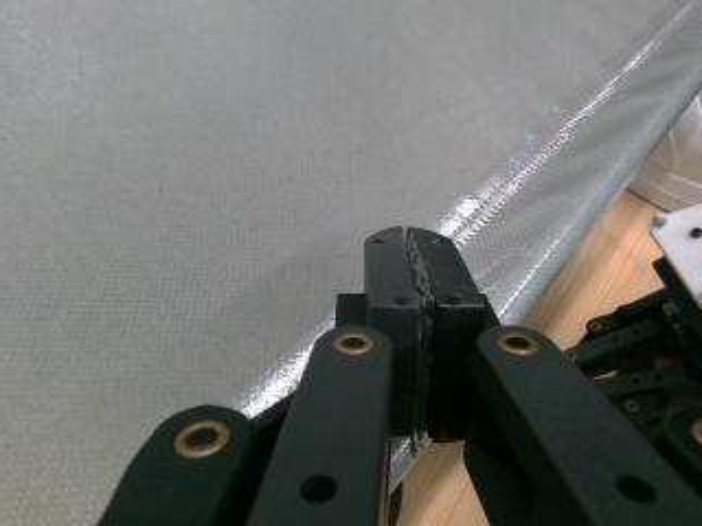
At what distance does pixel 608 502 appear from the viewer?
4.7 cm

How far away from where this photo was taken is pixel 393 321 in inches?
3.25

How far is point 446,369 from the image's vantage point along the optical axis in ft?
0.281

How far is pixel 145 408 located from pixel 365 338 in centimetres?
8.5

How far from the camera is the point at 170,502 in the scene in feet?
0.169

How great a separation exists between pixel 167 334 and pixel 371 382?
0.102 meters

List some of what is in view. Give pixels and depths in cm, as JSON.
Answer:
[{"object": "top shelf", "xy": [165, 165], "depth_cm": 18.4}]

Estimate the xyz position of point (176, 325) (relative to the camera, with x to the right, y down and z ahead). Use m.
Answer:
(-0.055, 0.020, 0.151)

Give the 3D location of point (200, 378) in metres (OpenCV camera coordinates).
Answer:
(-0.044, 0.034, 0.140)

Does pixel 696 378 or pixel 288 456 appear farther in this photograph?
pixel 696 378

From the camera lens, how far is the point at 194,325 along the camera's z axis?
0.152 metres

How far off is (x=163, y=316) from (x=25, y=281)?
0.045 meters

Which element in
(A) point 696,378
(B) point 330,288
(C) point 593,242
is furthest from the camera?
(C) point 593,242

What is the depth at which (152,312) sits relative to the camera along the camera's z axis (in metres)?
0.153

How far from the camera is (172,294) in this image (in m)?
0.159

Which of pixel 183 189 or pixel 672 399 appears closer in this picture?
pixel 183 189

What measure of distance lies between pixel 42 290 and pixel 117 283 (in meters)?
0.021

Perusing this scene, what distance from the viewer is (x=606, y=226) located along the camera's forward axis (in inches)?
15.83
